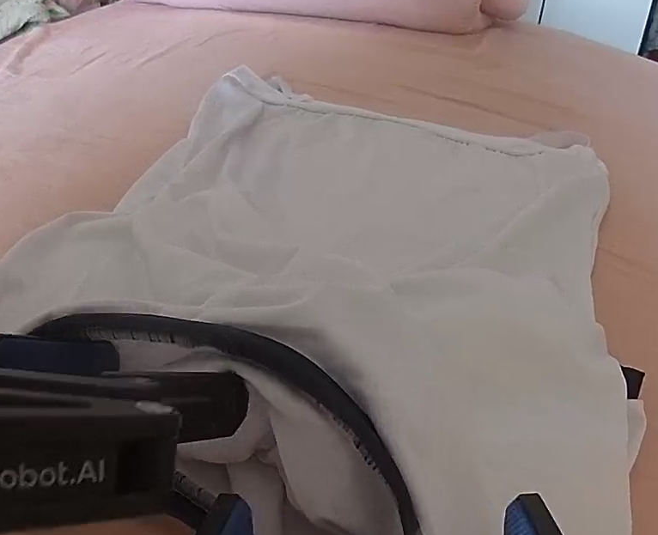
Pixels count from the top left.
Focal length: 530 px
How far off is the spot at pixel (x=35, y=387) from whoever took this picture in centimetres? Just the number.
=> 9.0
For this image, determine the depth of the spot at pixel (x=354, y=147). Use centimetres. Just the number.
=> 42.4
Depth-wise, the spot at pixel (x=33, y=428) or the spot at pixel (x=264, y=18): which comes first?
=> spot at pixel (x=33, y=428)
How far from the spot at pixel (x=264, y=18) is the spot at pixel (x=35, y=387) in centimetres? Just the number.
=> 91.8
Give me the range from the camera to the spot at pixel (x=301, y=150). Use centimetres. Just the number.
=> 41.5
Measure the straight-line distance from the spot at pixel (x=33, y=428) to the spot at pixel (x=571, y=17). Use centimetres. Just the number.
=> 212.4
